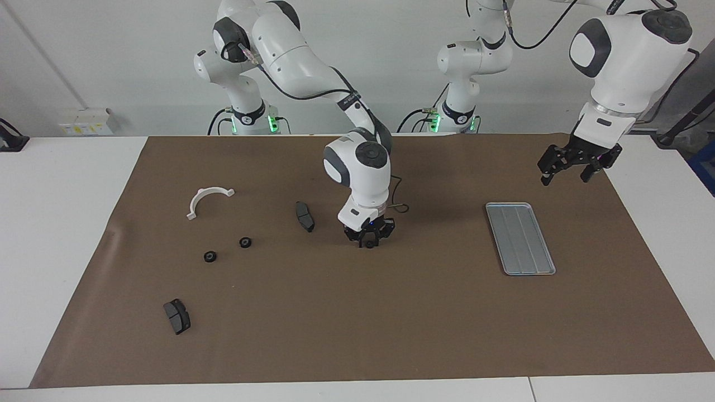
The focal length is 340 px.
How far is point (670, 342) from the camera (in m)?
0.848
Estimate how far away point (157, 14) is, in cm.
147.8
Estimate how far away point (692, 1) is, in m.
1.535
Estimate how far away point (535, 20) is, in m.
1.568
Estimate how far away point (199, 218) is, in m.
1.026
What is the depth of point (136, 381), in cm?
77.3
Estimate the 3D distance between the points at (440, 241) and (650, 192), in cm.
74.9
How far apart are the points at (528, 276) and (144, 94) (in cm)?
195.5
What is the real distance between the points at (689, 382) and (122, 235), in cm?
149.3
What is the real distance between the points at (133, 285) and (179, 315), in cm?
16.3
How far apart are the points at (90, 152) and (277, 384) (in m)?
1.016
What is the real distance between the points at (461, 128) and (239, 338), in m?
1.071
